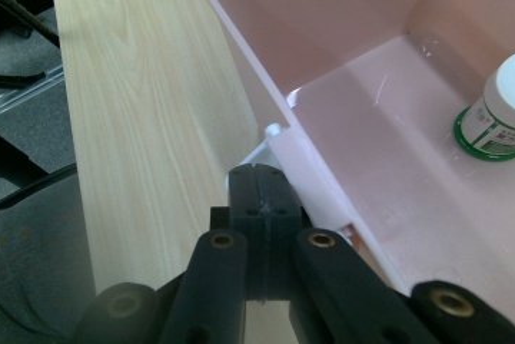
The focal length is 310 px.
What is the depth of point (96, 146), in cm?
27.5
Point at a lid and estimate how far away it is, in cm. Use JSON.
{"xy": [508, 83], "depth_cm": 15.1}
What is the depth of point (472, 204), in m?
0.19
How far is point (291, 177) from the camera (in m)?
0.09
